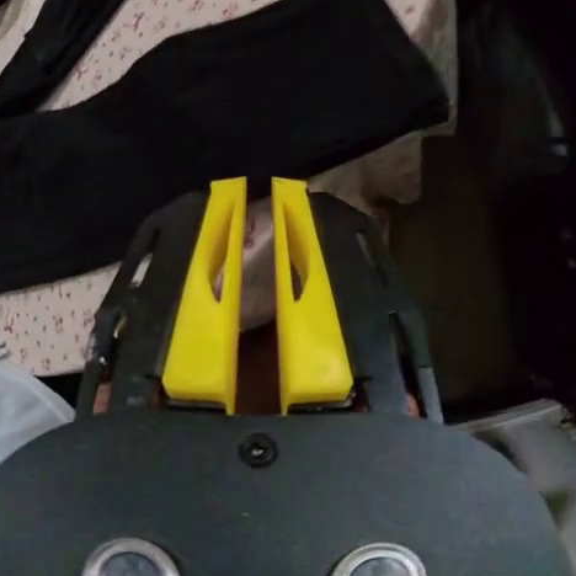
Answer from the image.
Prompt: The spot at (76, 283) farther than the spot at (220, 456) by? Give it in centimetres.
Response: 27.3 cm

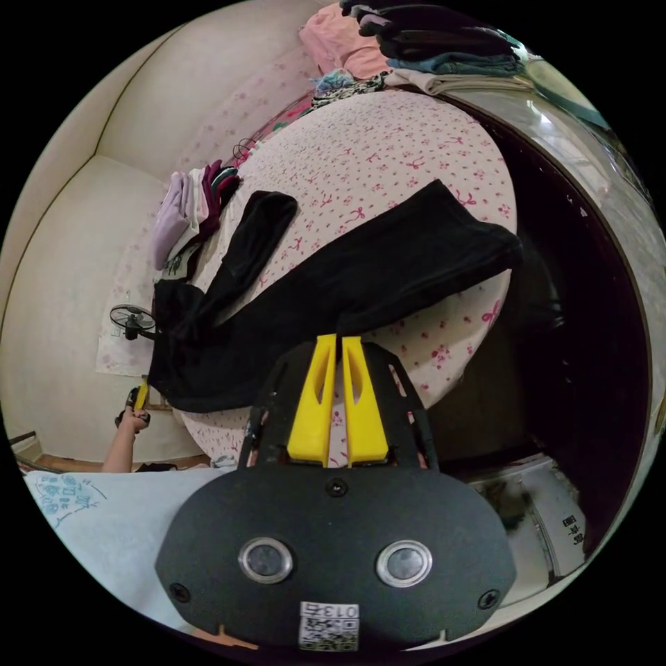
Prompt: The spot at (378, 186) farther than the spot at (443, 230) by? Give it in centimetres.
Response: 6.7 cm

